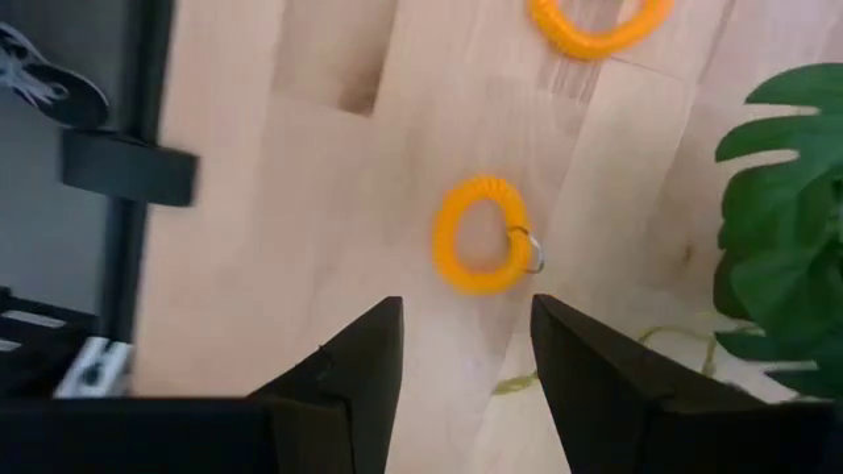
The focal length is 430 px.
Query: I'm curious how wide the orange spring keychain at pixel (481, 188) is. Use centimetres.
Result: 4.9
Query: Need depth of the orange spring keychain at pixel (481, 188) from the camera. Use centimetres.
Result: 20.4
